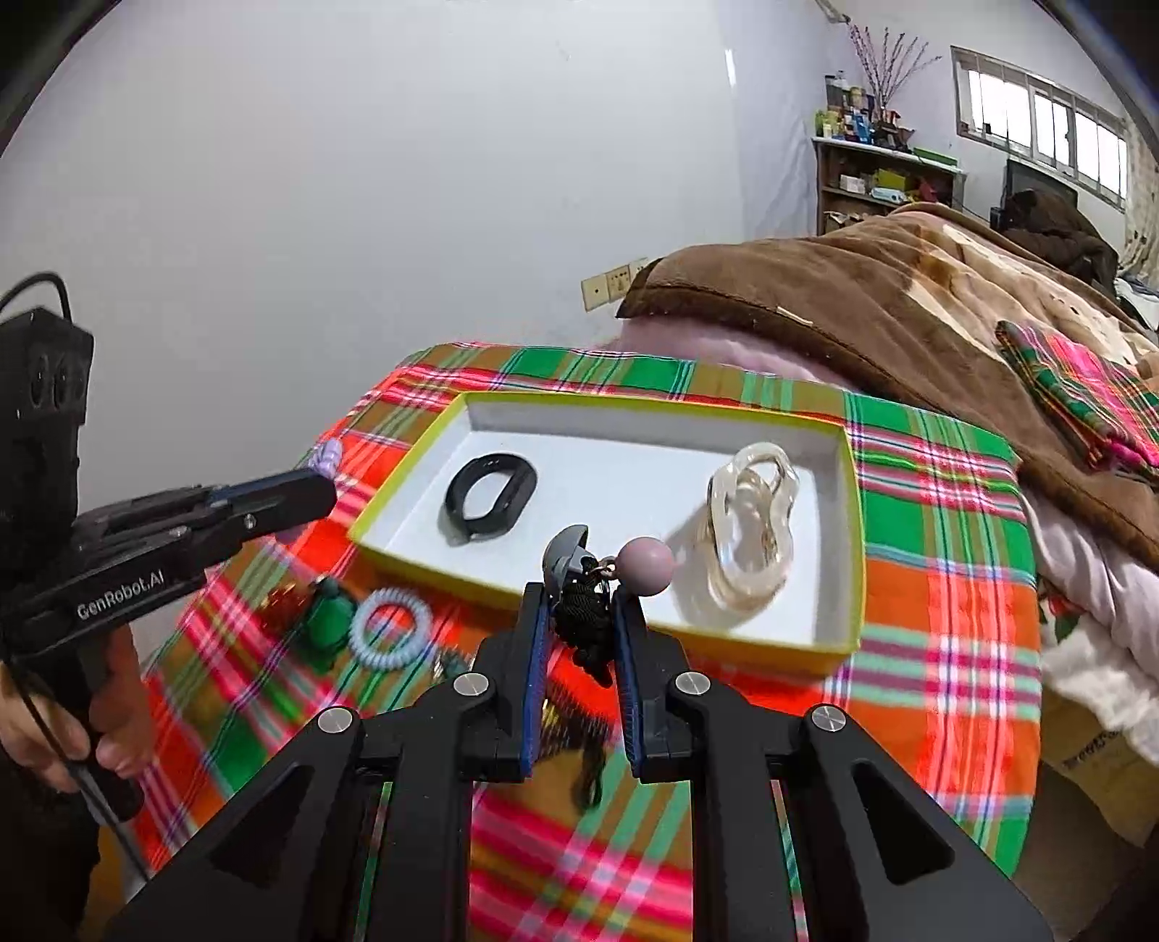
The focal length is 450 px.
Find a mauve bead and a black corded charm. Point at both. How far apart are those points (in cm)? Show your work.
Mauve bead: pixel (647, 567), depth ≈ 11.6 cm
Black corded charm: pixel (584, 627), depth ≈ 11.0 cm
Difference in the image plane ≈ 2.2 cm
Depth difference = 11.6 − 11.0 = 0.6 cm
Straight-line distance = √(difference in the image plane² + depth difference²) = √(2.2² + 0.6²) = 2.3 cm
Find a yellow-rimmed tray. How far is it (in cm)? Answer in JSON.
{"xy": [852, 551], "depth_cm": 19.1}
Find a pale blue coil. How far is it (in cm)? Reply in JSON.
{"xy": [390, 627], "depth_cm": 23.6}
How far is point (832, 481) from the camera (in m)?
0.245
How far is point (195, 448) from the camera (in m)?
0.667
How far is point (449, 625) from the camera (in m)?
0.230
